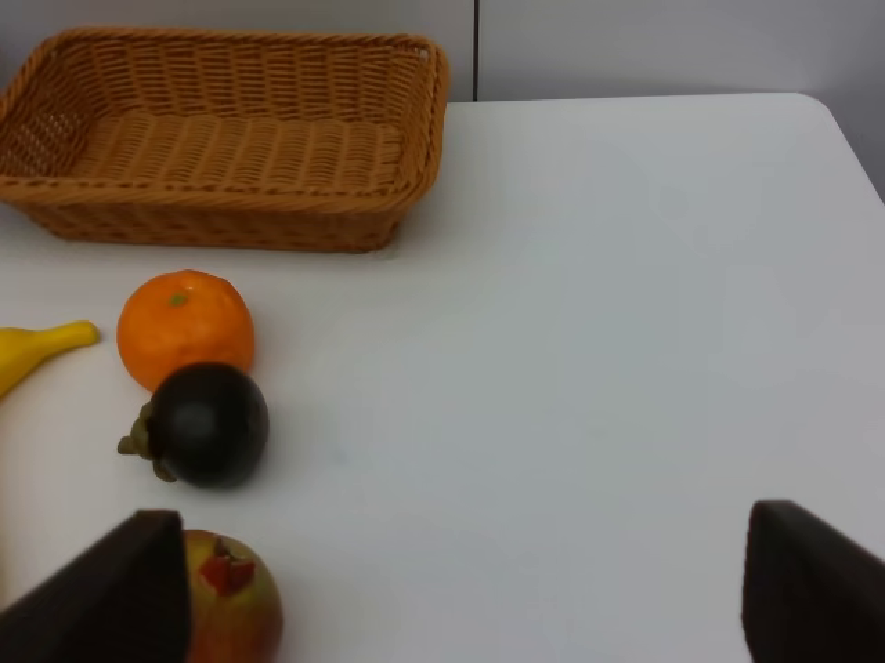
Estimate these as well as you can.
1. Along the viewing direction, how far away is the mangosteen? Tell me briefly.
Estimated at 395 millimeters.
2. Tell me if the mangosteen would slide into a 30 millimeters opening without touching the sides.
no
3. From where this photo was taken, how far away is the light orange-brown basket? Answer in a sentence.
It's about 521 millimeters away.
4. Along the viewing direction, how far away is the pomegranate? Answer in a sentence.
Its depth is about 320 millimeters.
